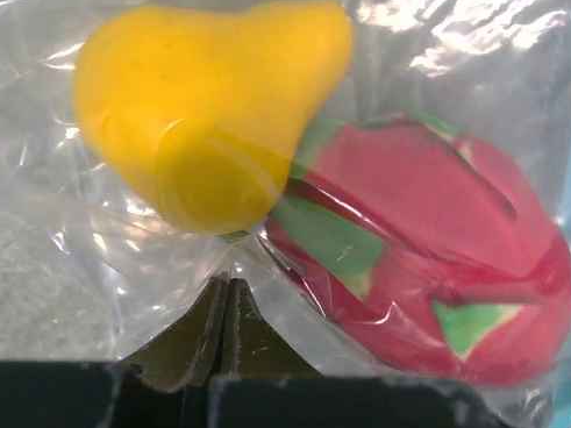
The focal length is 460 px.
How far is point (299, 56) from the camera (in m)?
0.134
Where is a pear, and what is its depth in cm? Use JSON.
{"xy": [211, 104], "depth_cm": 12.2}
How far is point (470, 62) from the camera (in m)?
0.207
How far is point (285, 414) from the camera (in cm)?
3.2
